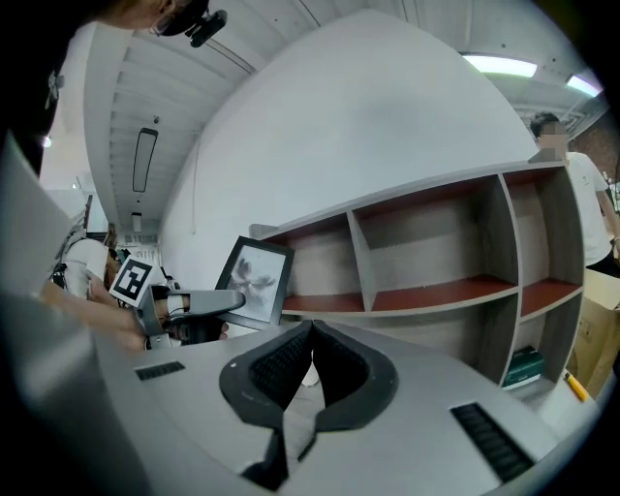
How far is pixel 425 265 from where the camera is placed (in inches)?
12.34

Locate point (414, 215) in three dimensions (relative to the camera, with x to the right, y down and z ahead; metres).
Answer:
(0.264, -0.083, 0.326)

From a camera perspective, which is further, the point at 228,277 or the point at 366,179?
the point at 366,179

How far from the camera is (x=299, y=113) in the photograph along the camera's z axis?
502 mm

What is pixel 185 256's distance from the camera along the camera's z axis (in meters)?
1.246

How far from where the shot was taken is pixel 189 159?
4.427ft

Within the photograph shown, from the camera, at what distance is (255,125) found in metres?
0.654

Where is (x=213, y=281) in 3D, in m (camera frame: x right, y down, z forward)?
(-0.665, 0.228, 0.877)

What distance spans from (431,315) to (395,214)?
287mm

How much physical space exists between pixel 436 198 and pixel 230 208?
2.927ft

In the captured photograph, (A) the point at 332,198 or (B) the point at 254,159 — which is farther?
(B) the point at 254,159

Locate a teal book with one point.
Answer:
[529,366]

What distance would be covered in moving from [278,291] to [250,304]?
5.0 centimetres

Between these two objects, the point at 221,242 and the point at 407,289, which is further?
the point at 221,242

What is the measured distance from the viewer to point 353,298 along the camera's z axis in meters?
0.366

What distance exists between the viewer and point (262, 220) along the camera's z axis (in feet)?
1.993

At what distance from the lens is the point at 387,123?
340 mm

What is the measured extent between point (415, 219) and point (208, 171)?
4.441 ft
